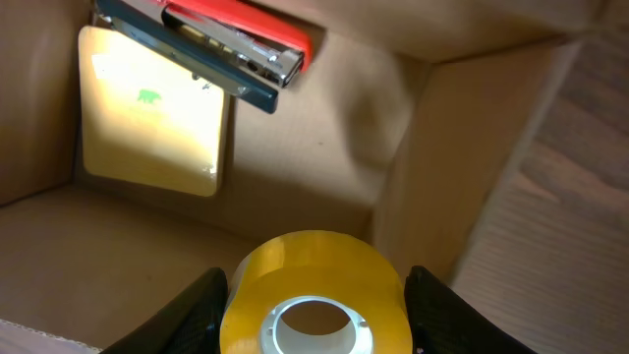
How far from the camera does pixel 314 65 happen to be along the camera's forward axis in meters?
0.167

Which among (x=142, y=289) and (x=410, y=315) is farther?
(x=142, y=289)

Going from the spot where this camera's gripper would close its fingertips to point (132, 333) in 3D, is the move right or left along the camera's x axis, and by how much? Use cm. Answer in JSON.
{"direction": "left", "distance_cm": 3.4}

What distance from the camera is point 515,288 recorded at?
198mm

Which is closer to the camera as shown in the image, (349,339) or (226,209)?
(349,339)

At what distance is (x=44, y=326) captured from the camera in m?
0.108

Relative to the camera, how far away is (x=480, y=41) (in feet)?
0.345

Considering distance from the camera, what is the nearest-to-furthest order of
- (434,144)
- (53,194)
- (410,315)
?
(410,315), (434,144), (53,194)

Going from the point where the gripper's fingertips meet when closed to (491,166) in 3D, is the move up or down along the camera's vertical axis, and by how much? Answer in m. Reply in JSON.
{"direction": "up", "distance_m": 0.037}

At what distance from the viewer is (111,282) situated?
0.133m

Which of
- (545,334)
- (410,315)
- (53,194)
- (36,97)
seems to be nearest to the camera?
(410,315)

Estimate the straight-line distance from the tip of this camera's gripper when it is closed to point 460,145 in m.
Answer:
0.070

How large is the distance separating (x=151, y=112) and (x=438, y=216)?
149 mm

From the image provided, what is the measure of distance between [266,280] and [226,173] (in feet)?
0.388

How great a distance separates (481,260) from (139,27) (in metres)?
0.224

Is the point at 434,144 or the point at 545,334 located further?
the point at 545,334

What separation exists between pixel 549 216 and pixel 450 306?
6.20 inches

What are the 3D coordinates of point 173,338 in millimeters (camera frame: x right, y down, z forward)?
(-27, 32, 62)

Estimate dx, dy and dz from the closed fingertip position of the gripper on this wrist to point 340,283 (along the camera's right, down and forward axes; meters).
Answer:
(0.007, -0.009, -0.018)

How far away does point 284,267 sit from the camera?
0.077 m

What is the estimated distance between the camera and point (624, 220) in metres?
0.183

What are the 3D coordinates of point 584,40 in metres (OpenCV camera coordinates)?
(0.138, -0.068, 0.159)

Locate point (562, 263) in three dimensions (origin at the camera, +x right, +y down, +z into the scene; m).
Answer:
(0.153, 0.053, 0.192)

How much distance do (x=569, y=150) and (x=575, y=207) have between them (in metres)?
0.035

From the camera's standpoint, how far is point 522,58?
0.291 ft

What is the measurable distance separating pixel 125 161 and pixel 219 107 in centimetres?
6.4

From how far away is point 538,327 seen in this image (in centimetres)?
20.5
